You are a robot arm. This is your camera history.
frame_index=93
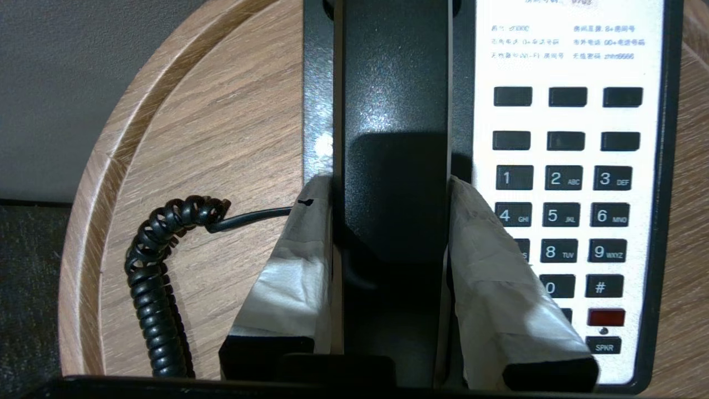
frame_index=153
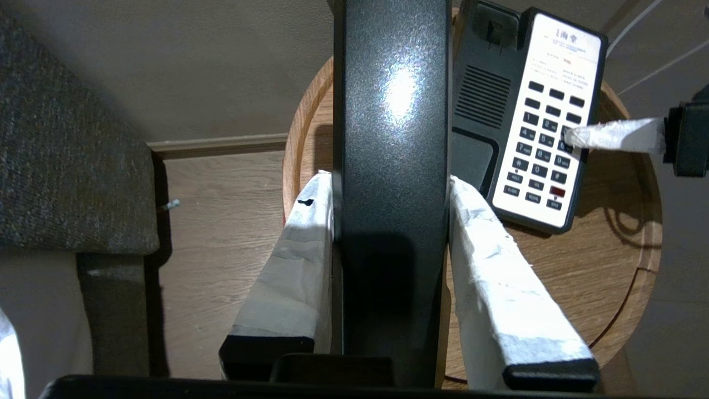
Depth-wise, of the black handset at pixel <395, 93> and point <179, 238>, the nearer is the black handset at pixel <395, 93>.
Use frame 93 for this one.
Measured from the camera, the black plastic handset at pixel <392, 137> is 12 cm away.
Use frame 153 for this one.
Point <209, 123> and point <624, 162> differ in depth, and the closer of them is point <624, 162>.
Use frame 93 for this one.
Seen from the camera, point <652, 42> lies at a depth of 14 cm.
